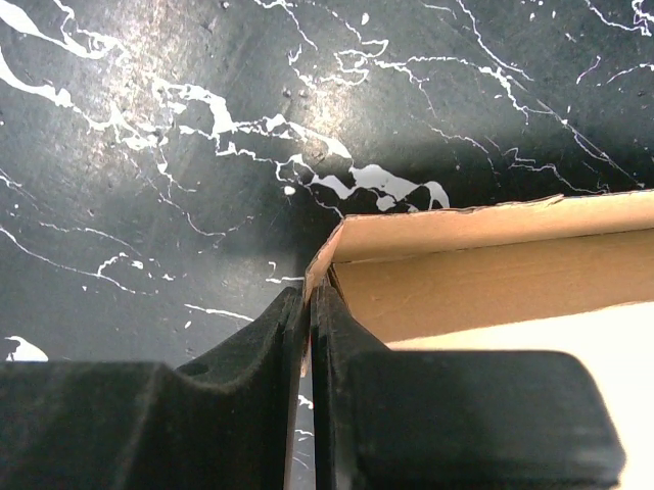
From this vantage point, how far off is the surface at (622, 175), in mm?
The depth is 194 mm.
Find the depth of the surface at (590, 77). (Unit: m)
It's 0.173 m away.
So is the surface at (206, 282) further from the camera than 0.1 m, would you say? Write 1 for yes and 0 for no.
1
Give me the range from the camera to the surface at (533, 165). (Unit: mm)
I'd estimate 185 mm.
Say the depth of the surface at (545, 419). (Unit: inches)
Maybe 1.2 in.
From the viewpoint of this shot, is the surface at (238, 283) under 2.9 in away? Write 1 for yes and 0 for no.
0
